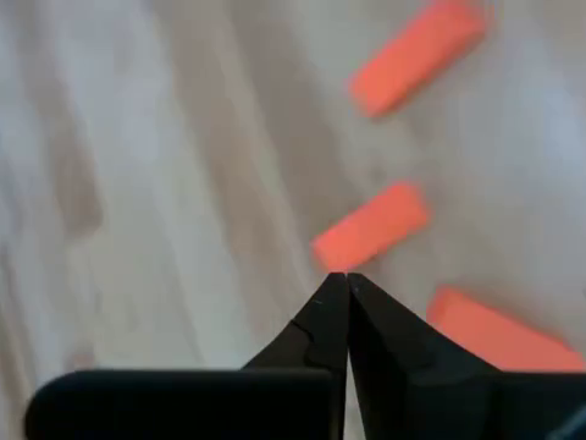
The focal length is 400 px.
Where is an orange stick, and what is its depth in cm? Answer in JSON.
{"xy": [446, 29], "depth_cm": 16.1}
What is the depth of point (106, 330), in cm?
27.1
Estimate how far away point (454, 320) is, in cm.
17.5
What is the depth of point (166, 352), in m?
0.25
